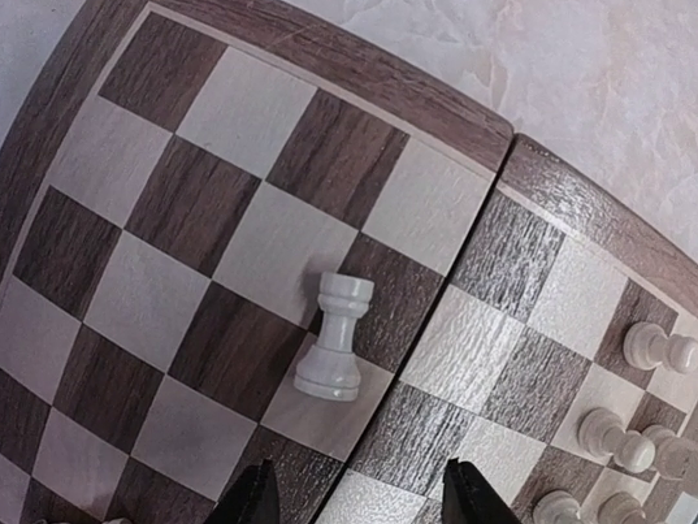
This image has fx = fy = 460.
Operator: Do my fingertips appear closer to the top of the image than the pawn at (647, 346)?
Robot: no
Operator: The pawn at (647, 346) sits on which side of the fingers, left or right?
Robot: right
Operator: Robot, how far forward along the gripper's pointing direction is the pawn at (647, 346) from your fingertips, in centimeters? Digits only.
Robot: 4
